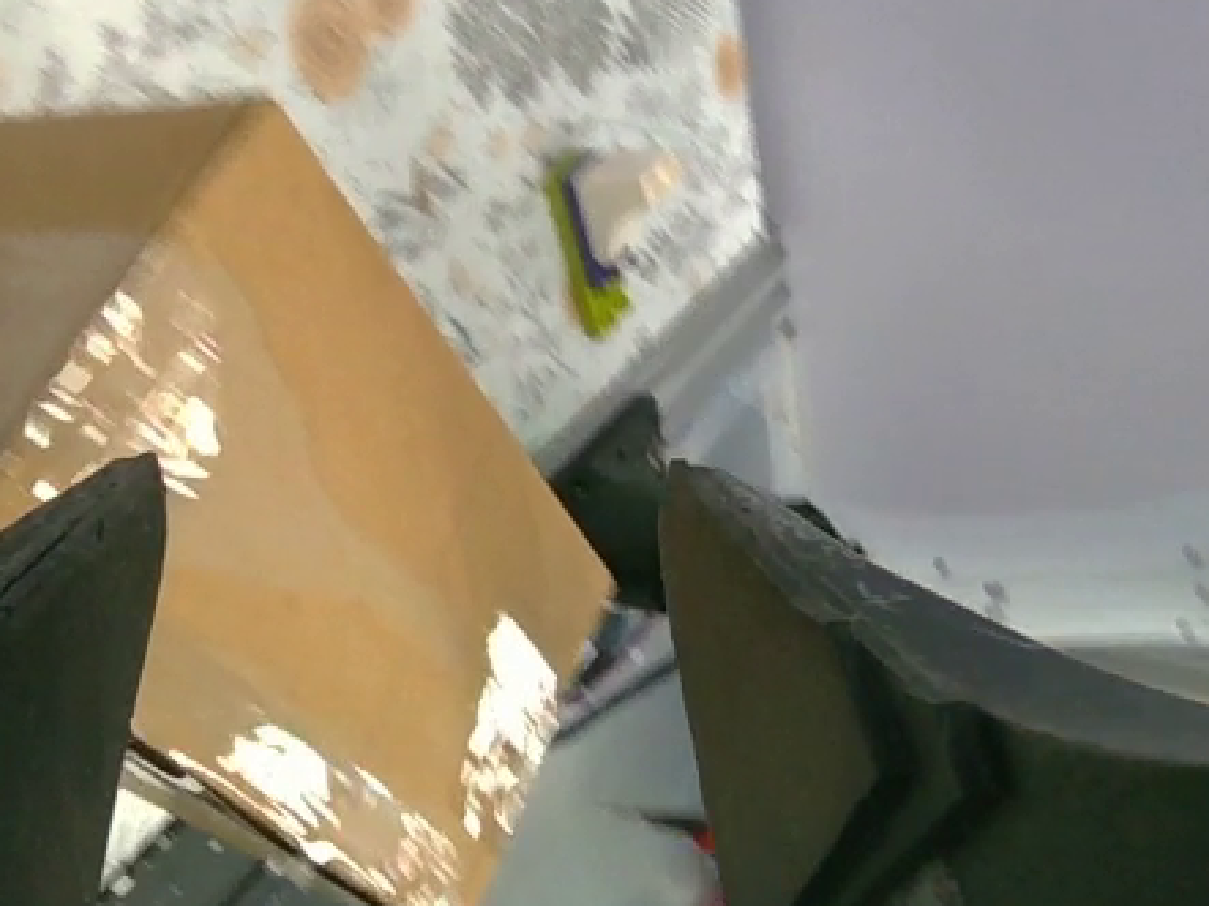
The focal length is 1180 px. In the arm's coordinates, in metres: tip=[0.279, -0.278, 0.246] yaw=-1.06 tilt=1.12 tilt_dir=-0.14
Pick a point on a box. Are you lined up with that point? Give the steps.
Box: at (42, 296)
Spot straight below the gripper: (70, 433)
Offset right in the picture ≈ 0.008 m, ignoring height (the point only appears left of the landing spot because of the viewpoint)
Offset up in the picture ≈ 0.023 m
Picture right, in the arm's axes = (cos(yaw), sin(yaw)) = (cos(-1.06), sin(-1.06)) = (0.489, -0.872)
Picture up, in the arm's axes = (-sin(yaw), cos(yaw)) = (0.872, 0.489)
Move = offset right × picture right + offset up × picture up = 0.008 × (0.489, -0.872) + 0.023 × (0.872, 0.489) = (0.024, 0.004) m
Goal = tip + move = (0.279, -0.278) + (0.024, 0.004) = (0.303, -0.274) m
Length of the move = √(0.024² + 0.004²) = 0.024 m
Lined up (within 0.02 m)? 0.024 ≥ 0.02, so no
